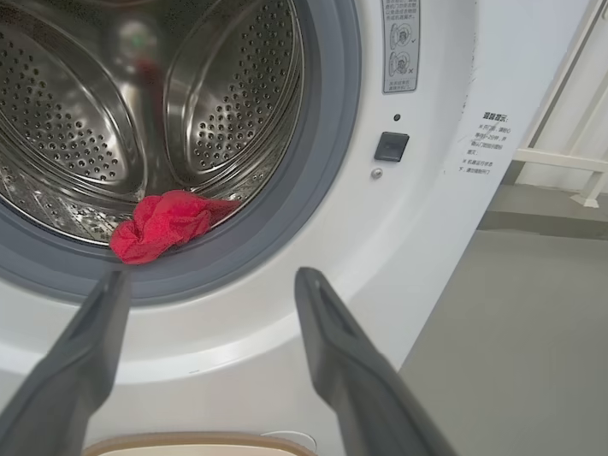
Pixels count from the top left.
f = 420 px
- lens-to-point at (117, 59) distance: 562 millimetres
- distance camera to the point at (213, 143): 661 millimetres
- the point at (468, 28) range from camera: 300 millimetres
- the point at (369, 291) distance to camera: 390 millimetres
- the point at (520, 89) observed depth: 331 millimetres
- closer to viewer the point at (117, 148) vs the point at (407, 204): The point at (407, 204)
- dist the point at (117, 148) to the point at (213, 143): 153 millimetres
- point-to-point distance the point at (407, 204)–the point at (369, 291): 83 millimetres
